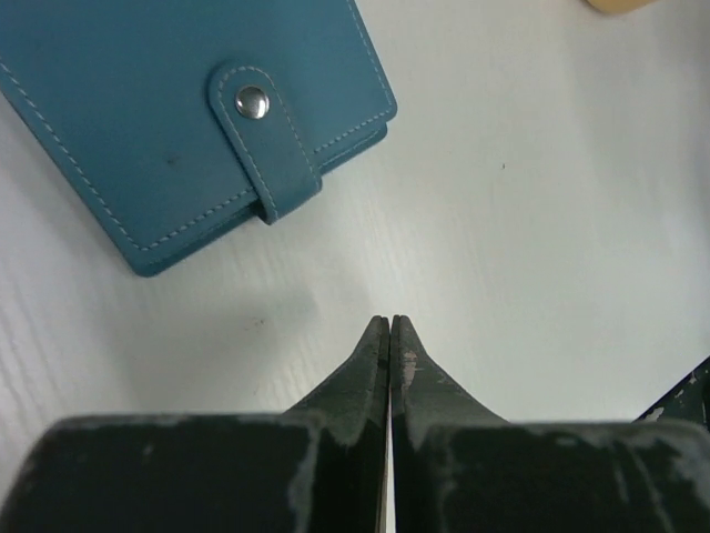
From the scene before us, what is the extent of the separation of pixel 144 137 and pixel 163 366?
0.069m

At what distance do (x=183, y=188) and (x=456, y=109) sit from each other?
0.409 ft

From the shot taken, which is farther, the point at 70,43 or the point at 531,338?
the point at 531,338

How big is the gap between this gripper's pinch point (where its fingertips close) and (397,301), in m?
0.048

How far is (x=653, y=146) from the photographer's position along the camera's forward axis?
0.284 metres

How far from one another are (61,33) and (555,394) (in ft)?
0.814

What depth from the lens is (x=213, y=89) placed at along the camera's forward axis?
14.0cm

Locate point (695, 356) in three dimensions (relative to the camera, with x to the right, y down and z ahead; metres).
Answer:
(0.239, 0.064, 0.315)

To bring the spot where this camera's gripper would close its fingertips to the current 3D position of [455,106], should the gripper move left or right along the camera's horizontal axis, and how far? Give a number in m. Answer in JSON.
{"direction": "right", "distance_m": 0.033}

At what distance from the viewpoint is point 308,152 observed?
0.508ft

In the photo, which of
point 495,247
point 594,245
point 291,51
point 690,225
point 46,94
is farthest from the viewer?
point 690,225

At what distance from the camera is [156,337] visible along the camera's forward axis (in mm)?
154

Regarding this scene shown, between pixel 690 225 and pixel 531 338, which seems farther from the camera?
pixel 690 225

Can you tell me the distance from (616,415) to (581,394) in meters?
0.039

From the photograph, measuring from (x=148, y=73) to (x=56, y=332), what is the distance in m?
0.076

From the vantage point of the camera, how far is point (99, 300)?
14.6cm

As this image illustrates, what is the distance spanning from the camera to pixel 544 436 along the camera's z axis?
32 mm

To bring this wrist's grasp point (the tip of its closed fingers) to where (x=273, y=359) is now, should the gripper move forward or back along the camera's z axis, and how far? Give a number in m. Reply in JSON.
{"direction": "forward", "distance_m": 0.023}

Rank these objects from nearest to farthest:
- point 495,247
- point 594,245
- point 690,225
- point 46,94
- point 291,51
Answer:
point 46,94
point 291,51
point 495,247
point 594,245
point 690,225

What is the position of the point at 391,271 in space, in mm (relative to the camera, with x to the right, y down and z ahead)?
(15, 2, 194)

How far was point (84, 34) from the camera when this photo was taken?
0.419 feet

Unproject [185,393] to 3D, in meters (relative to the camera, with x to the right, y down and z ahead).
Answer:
(-0.054, 0.041, 0.158)

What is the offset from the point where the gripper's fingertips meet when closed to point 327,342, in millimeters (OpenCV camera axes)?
(-21, 9, 32)

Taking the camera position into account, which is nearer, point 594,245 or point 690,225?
point 594,245

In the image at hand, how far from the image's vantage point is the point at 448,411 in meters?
0.076

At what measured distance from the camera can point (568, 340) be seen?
0.247m
